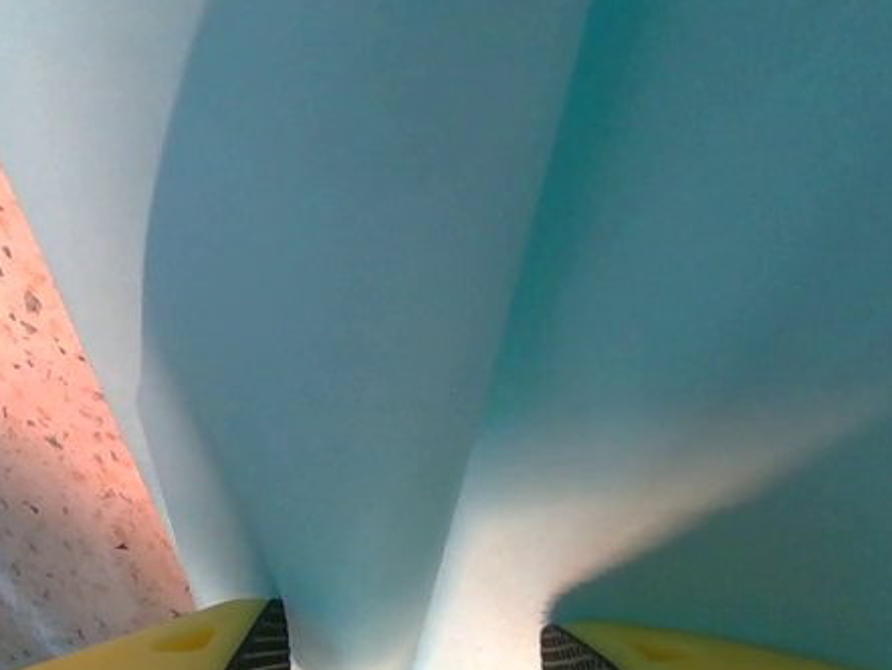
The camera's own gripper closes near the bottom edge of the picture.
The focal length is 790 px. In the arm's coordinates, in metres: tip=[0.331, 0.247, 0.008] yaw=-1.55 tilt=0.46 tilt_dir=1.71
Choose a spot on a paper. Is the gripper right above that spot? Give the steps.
Paper: at (531, 227)
Going straight down, the gripper lands at: (445, 616)
Gap right in the image ≈ 0.008 m
Gap up in the image ≈ 0.052 m
Image right, in the arm's axes = (cos(yaw), sin(yaw)) = (cos(-1.55), sin(-1.55)) = (0.021, -1.000)
Image up, in the arm's axes = (-sin(yaw), cos(yaw)) = (1.000, 0.021)
Move = gap right × image right + gap up × image up = 0.008 × (0.021, -1.000) + 0.052 × (1.000, 0.021) = (0.052, -0.007) m
New position = tip + move = (0.331, 0.247) + (0.052, -0.007) = (0.383, 0.240) m
Length of the move = √(0.052² + (-0.007)²) = 0.052 m
Lined up (within 0.02 m)? 0.052 ≥ 0.02, so no
